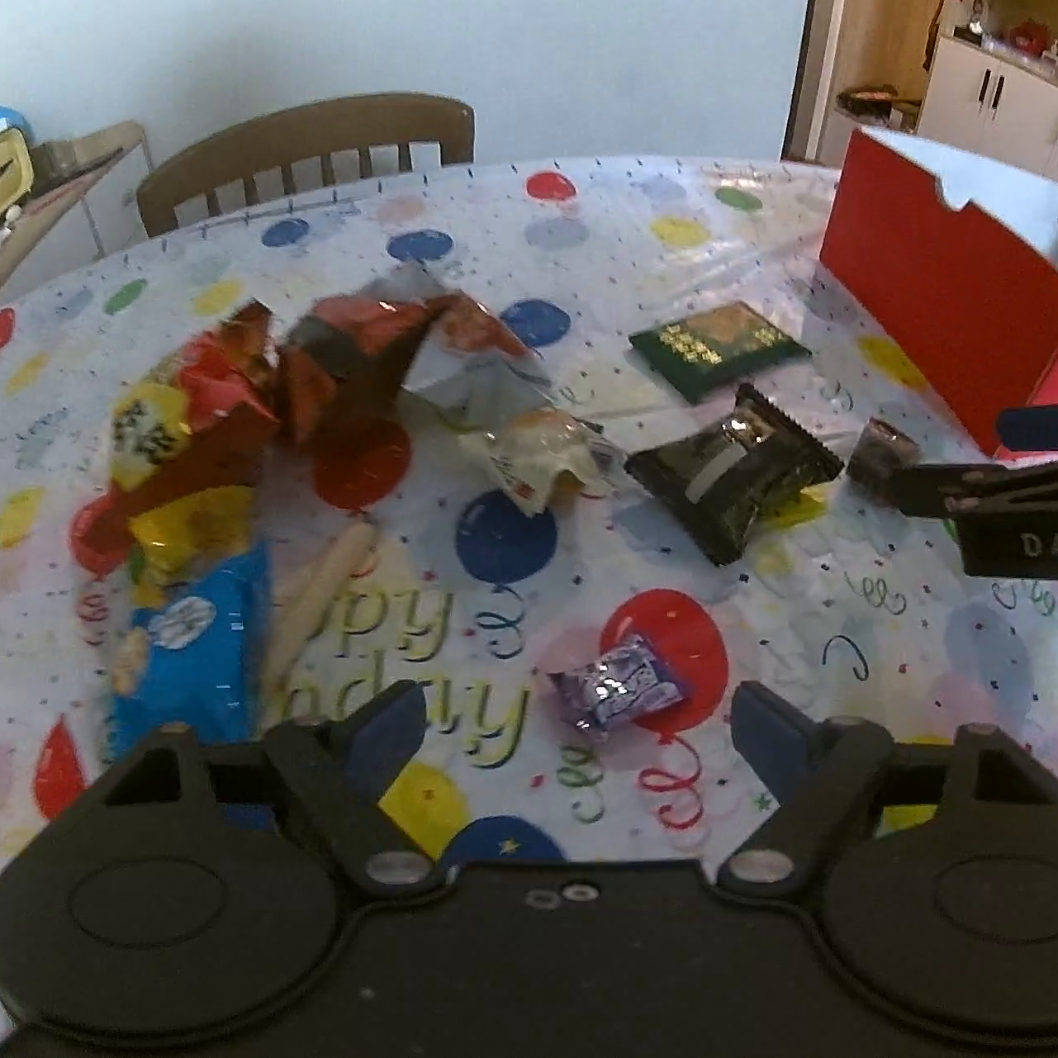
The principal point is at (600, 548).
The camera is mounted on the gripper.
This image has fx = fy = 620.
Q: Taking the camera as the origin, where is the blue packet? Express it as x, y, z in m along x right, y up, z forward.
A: -0.115, -0.028, 0.148
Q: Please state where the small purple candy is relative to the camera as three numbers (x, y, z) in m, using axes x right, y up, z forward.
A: 0.010, -0.043, 0.182
